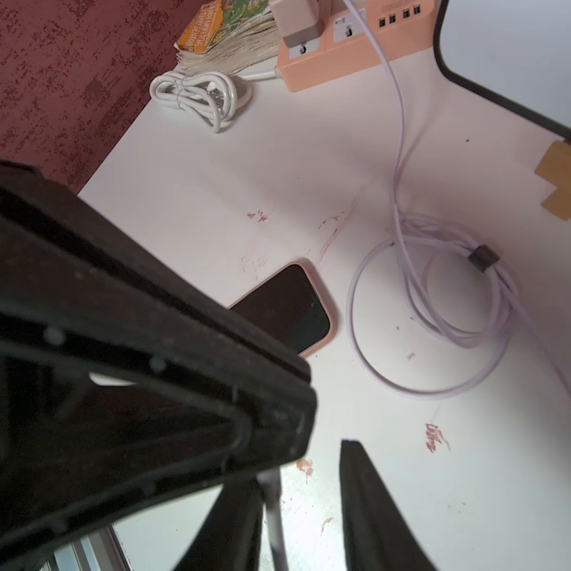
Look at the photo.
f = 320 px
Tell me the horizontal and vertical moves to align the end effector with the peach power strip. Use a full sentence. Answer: The sideways and vertical offset from the gripper's axis to the peach power strip is 9.2 centimeters to the right and 15.6 centimeters up.
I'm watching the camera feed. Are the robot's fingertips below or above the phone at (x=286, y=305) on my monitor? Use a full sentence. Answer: The robot's fingertips appear below the phone at (x=286, y=305) in the camera image.
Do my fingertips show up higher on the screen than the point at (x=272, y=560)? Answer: Yes.
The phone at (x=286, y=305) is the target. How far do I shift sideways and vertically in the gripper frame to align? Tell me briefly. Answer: Shift 1.2 centimeters to the left and 5.4 centimeters down.
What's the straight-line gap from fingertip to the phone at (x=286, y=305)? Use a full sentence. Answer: The straight-line distance between the gripper tips and the phone at (x=286, y=305) is 18.1 centimeters.
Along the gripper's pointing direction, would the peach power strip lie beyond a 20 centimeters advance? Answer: yes
